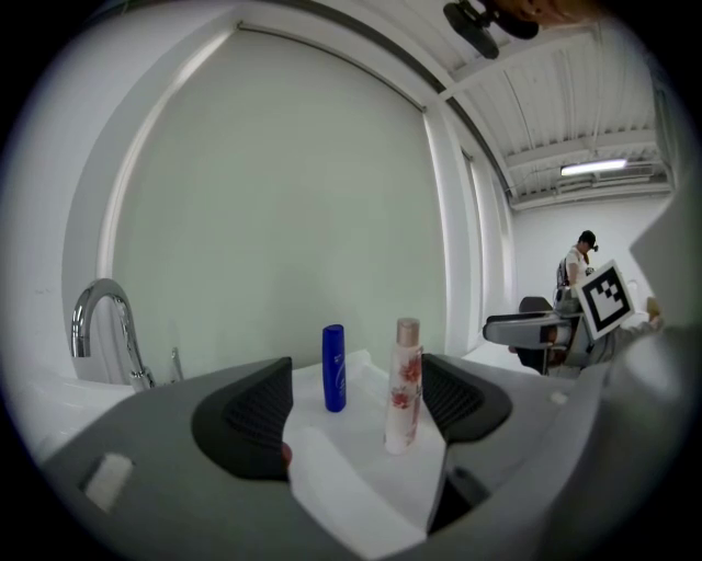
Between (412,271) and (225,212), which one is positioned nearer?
(225,212)

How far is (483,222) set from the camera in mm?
1424

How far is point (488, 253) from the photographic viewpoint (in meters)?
1.40

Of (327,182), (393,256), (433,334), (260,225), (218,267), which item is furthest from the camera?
(433,334)

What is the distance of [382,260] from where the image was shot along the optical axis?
681 millimetres

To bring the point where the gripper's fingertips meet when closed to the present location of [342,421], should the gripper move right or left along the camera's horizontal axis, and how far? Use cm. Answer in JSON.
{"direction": "left", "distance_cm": 2.9}

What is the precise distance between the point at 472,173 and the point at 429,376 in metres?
2.44

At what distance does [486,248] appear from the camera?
1387 millimetres

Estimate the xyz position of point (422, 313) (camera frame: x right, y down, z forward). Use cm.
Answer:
(36.8, 18.9, 83.3)

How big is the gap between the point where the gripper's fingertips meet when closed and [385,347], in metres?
0.64

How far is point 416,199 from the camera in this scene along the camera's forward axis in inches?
33.28

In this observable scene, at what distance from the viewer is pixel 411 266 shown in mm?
790

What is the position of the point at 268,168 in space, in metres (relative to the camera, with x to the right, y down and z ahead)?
(-0.275, -0.356, 0.437)

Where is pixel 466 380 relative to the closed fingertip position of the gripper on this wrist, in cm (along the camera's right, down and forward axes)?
(3.6, -1.3, -5.8)

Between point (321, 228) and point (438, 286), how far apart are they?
76.1 cm

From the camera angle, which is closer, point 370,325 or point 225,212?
point 225,212

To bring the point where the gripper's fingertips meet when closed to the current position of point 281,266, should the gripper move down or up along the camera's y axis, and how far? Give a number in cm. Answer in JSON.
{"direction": "up", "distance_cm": 8.8}

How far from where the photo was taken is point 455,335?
3.128ft

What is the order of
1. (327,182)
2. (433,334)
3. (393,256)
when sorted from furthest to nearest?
(433,334)
(393,256)
(327,182)

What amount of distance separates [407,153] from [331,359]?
1.13m

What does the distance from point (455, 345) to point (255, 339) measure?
112.8cm

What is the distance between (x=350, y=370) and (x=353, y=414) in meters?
0.13

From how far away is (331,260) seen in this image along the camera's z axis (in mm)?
556

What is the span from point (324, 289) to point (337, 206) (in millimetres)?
306

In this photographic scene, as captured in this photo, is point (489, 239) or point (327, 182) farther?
point (489, 239)

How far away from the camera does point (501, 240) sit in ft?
4.65

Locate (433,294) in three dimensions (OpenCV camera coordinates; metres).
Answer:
(0.461, 0.090, 0.897)
